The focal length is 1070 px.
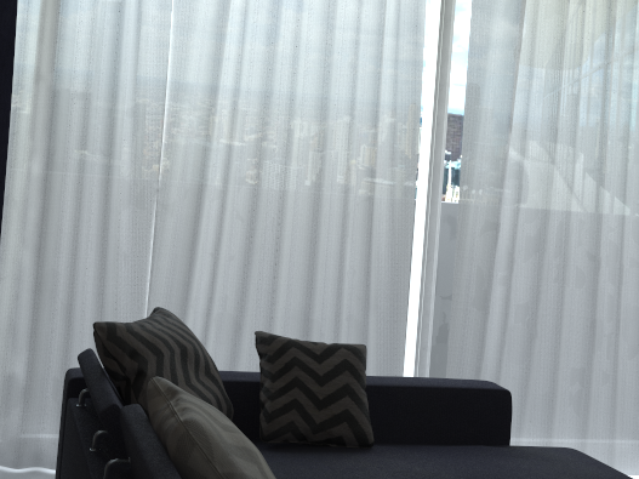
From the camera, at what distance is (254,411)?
3.82m

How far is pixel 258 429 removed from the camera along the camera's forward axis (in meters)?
3.83

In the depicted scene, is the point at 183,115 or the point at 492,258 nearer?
the point at 183,115

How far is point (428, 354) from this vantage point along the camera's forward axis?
4795 millimetres

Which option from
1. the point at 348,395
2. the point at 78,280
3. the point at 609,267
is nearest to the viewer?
the point at 348,395

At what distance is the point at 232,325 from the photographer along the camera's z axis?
4429mm

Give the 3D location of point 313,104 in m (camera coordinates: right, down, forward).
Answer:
(-0.02, -0.56, 4.47)

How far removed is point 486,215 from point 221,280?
118 cm

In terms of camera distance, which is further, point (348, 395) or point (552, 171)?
point (552, 171)

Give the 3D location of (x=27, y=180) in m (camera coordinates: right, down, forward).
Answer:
(-1.15, -0.23, 4.20)

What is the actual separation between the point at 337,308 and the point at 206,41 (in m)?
1.24

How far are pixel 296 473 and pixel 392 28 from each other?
205 centimetres

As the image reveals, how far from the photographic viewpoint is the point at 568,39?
4.76 m

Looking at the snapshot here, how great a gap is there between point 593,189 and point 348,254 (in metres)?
1.15

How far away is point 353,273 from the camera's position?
4.60 meters

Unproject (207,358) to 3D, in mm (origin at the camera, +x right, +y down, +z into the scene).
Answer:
(-369, 388, 3595)

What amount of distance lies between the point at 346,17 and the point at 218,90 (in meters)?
0.66

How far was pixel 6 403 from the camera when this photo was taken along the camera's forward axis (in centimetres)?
425

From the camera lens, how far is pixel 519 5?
15.0 feet

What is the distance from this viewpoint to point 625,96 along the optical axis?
483cm

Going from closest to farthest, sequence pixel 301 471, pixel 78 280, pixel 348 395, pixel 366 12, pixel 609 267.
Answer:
pixel 301 471
pixel 348 395
pixel 78 280
pixel 366 12
pixel 609 267

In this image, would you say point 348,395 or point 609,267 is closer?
point 348,395

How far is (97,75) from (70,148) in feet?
1.01
